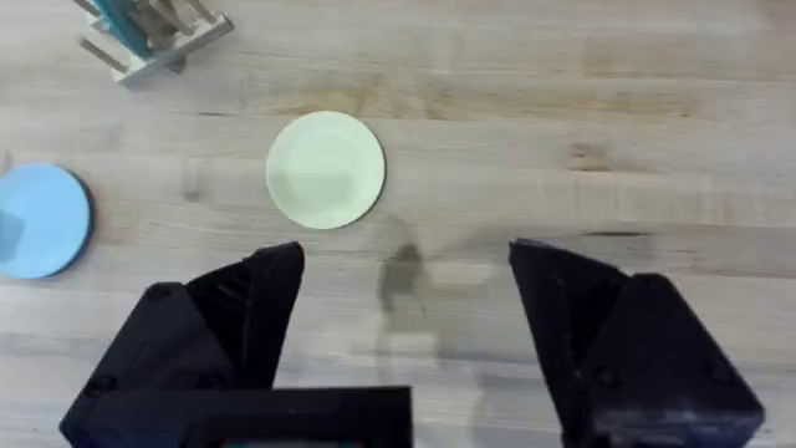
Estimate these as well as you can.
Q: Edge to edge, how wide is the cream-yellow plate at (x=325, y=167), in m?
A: About 0.115 m
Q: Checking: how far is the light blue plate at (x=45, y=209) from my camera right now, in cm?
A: About 45.2 cm
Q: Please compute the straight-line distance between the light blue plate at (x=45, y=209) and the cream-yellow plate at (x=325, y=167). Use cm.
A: About 28.5 cm
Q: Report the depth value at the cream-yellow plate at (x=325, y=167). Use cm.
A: About 43.6 cm
